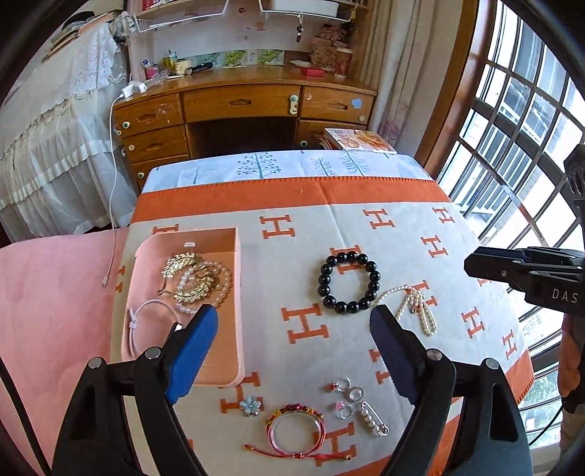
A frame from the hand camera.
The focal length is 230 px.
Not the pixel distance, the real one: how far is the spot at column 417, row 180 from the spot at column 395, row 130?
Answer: 62.5 cm
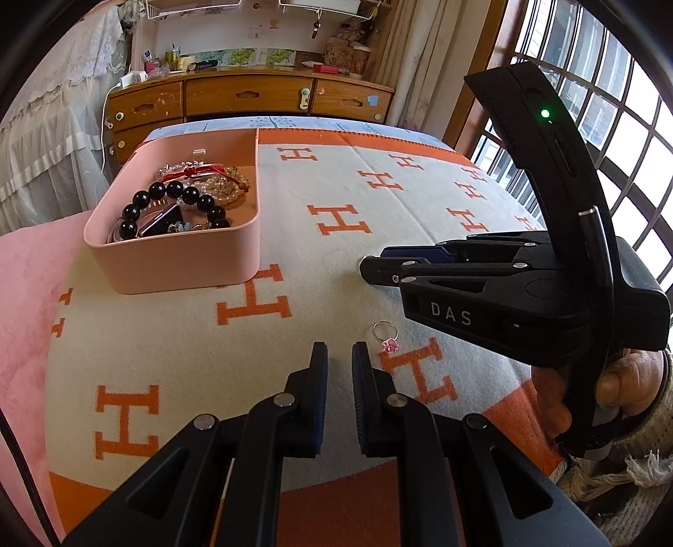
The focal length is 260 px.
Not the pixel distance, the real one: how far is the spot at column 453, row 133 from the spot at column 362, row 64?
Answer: 55.3 cm
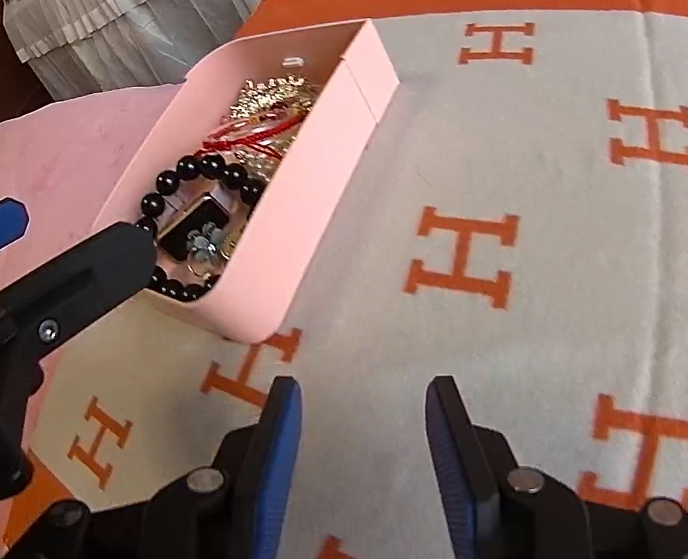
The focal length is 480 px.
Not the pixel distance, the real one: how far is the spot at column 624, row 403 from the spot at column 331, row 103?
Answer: 18.4 cm
